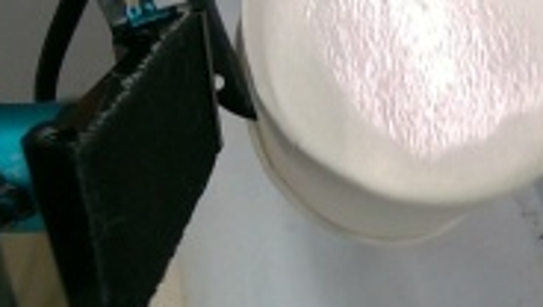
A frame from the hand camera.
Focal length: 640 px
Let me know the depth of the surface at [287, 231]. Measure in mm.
269 millimetres
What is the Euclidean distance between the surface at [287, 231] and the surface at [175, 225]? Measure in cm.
17.6 centimetres
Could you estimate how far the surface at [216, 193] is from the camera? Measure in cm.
28.3 centimetres
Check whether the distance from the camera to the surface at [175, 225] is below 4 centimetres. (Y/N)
N
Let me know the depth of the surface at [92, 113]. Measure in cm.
7.9 centimetres
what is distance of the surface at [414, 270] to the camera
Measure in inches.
10.0 inches
